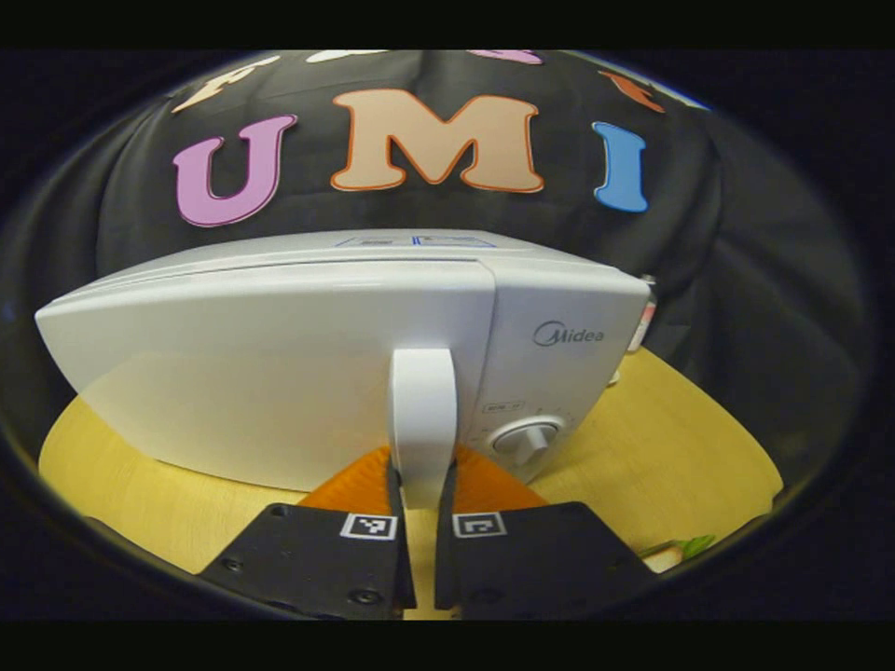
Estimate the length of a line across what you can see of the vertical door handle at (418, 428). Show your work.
Real span ≈ 2.3 cm
Endpoints: (390, 428), (457, 428)
Apparent span = 457 − 390 = 67 px
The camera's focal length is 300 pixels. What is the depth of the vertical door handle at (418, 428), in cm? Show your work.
Distance = focal length × real span / apparent span = 300 × 2.3 / 67 = 10.3 cm
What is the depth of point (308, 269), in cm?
10.0
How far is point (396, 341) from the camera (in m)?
0.108
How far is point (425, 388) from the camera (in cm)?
10.0
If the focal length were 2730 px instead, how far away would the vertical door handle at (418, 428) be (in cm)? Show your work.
Distance = focal length × real span / apparent span = 2730 × 2.3 / 67 = 93.7 cm
